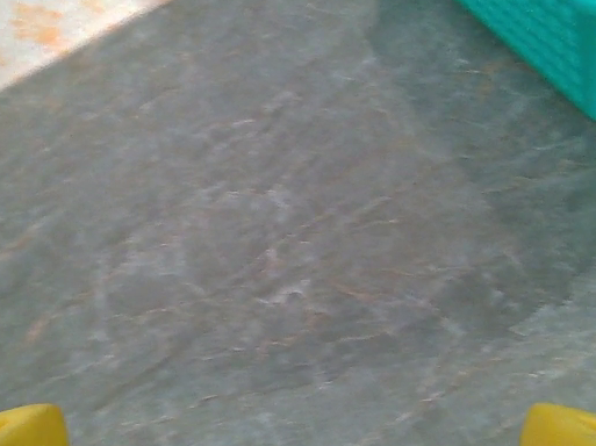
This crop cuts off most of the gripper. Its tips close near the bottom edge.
To line the gripper up with the basket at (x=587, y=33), it needs to move 114 mm right.
The approach depth from the fingertips to the basket is about 126 mm.
